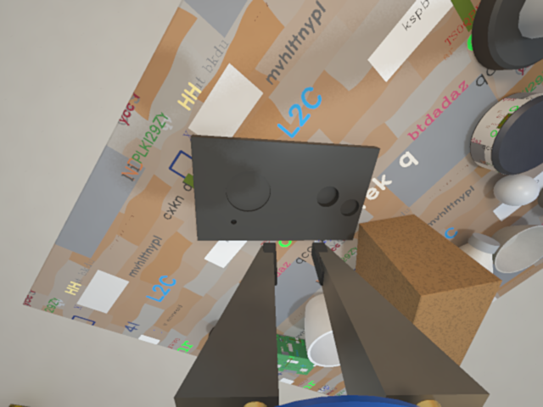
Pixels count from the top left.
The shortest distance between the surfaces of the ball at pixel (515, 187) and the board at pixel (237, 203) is 172mm.
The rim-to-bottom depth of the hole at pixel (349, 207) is 7mm.
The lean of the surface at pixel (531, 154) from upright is 90 deg.
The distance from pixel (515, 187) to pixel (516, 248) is 148mm.
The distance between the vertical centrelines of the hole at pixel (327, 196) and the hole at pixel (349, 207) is 34mm.
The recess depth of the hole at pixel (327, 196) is 9mm.
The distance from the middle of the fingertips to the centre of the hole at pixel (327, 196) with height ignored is 78mm.
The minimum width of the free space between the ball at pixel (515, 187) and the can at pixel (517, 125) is 13mm.
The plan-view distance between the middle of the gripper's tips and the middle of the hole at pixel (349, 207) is 112mm.
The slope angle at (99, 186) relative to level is 0 deg.
